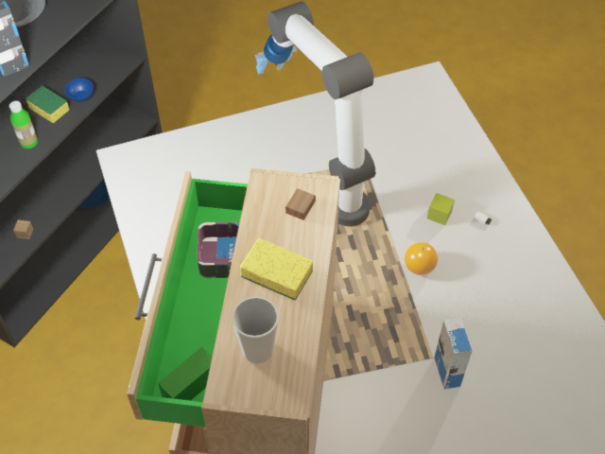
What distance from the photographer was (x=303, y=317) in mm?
1579

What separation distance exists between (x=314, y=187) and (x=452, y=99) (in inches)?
36.81

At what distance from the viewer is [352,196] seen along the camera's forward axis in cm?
220.9

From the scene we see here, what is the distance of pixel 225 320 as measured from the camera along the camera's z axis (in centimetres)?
157.5

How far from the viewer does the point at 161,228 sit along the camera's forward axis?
2.278 meters

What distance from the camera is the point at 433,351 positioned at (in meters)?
2.074

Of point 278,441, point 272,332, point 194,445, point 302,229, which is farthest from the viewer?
point 194,445

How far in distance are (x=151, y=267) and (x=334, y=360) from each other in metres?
0.553

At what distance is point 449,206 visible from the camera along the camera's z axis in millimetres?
2256

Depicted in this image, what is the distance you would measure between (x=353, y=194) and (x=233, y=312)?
0.817m

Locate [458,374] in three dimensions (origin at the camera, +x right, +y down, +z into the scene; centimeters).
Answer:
(34.2, 32.3, 196.2)

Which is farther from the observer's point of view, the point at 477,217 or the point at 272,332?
the point at 477,217

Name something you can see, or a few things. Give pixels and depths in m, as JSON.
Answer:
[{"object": "tray", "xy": [216, 248], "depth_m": 1.799}]

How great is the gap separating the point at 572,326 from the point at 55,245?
5.927ft

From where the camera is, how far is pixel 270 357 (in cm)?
153.3

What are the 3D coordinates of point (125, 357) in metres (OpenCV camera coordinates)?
(-0.569, 0.420, 2.863)

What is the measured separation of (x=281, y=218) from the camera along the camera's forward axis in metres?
1.706

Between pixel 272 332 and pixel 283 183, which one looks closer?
pixel 272 332
